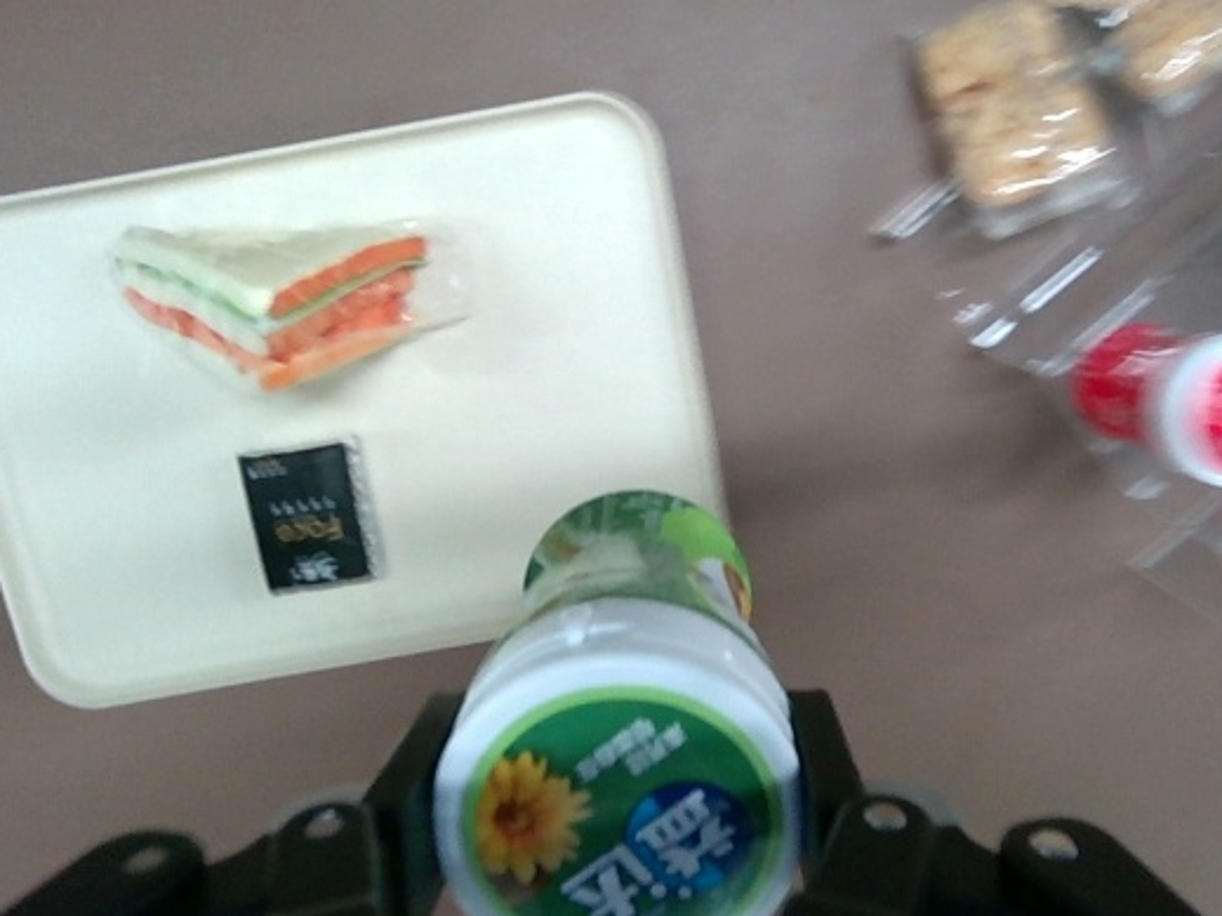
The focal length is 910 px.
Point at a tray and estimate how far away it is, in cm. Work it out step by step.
Position in the image: (100, 446)
Endpoints: (277, 150), (368, 658)
Size in the image = sqrt((368 - 277)^2 + (658 - 150)^2) = 516 px
Real size: about 27.2 cm
Distance = focal length * real size / size in the image = 910 * 27.2 / 516 = 48.0 cm
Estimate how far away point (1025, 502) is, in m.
0.495
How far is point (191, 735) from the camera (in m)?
0.503
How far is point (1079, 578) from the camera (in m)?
0.503
